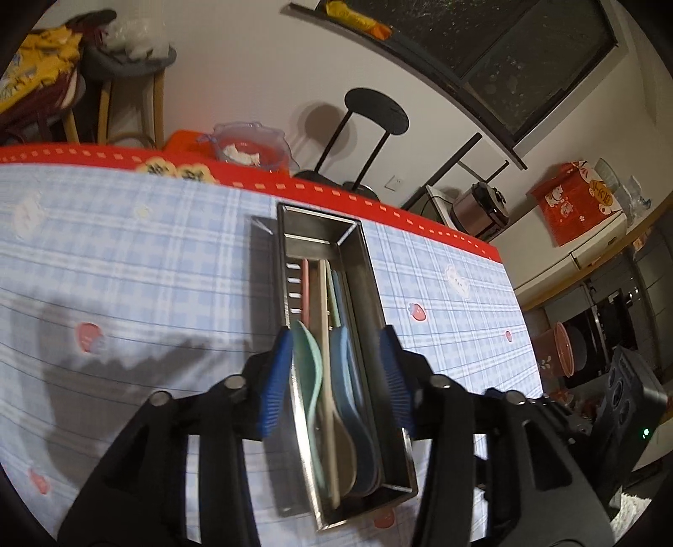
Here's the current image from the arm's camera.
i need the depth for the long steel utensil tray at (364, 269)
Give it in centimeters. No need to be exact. about 26 cm
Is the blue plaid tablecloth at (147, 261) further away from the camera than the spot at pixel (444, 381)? yes
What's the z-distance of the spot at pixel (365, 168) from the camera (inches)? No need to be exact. about 36 in
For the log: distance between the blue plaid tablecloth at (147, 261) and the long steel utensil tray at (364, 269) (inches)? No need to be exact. about 8 in
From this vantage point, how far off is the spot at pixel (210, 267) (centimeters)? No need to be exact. about 22 cm
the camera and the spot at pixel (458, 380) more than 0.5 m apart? no
